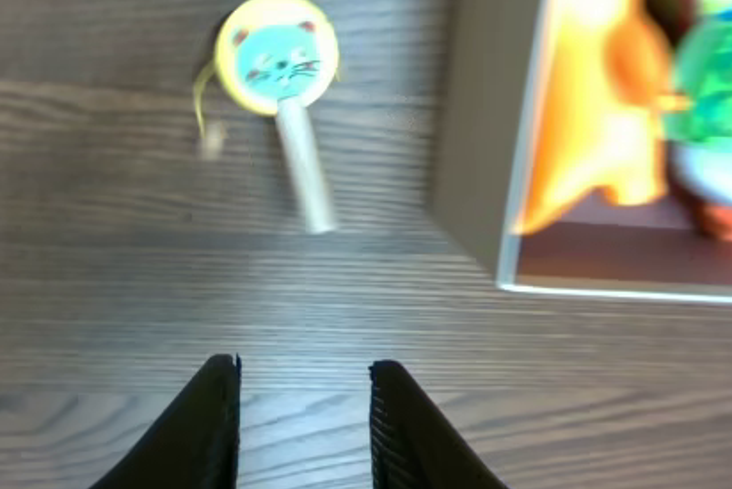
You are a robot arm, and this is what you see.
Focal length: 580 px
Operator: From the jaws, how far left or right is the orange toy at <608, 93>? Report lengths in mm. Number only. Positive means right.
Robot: 118
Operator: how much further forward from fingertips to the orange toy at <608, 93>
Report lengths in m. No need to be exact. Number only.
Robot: 0.15
